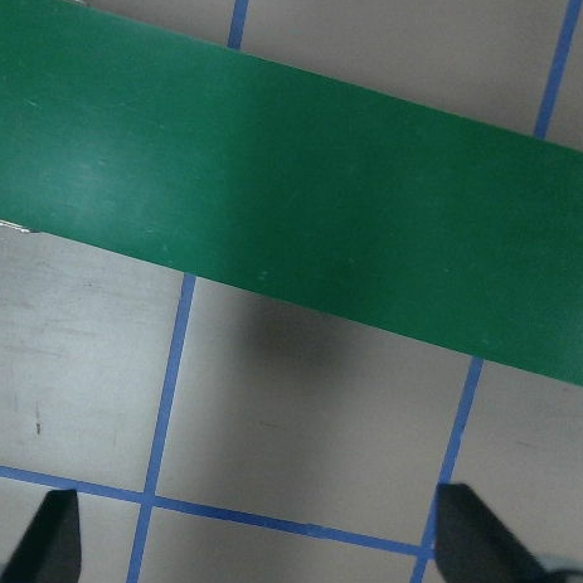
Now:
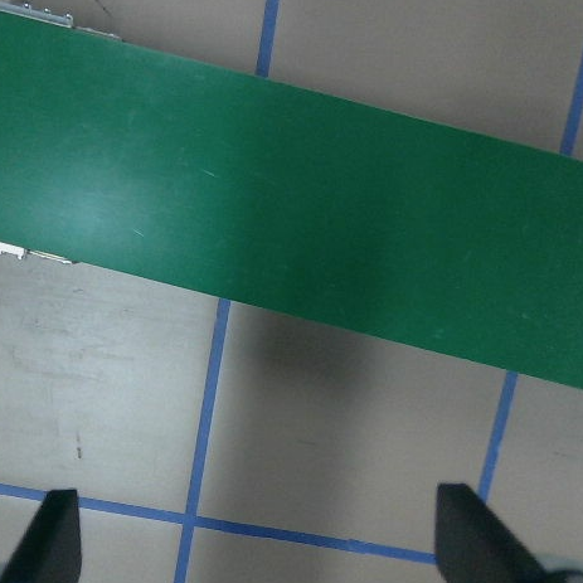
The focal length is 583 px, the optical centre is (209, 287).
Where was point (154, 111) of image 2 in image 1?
[117, 79]
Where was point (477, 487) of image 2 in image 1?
[442, 476]
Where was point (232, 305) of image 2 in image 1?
[198, 283]
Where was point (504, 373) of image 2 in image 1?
[470, 360]
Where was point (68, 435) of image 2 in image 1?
[28, 410]
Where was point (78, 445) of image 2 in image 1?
[37, 420]
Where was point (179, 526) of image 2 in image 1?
[137, 506]
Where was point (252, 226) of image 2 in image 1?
[214, 199]
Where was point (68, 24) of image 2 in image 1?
out of view
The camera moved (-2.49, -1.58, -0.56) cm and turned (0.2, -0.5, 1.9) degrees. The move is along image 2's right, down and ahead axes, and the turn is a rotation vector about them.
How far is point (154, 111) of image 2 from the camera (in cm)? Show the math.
Match in image 1: (117, 79)
Lens distortion: small
Corrected for the turn = (117, 79) rotated by (-0.2, 0.5, -1.9) degrees = (116, 85)
Shift in x = 116 - 154 = -38 px
Pixels from centre = 116 - 209 = -93 px
Depth = (focal length · move right - pixels from centre · move ahead) / shift = (583 · (-2.49) - (-93) · (-0.56)) / (-38) = (-1451.67 - 52.08) / (-38) = -1503.75 / (-38) = 39.6 cm
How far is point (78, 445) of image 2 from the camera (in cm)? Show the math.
Match in image 1: (37, 420)
Lens distortion: small
Corrected for the turn = (37, 420) rotated by (-0.2, 0.5, -1.9) degrees = (47, 427)
Shift in x = 47 - 78 = -31 px
Pixels from centre = 47 - 209 = -162 px
Depth = (focal length · move right - pixels from centre · move ahead) / shift = (583 · (-2.49) - (-162) · (-0.56)) / (-31) = (-1451.67 - 90.72) / (-31) = -1542.39 / (-31) = 49.8 cm
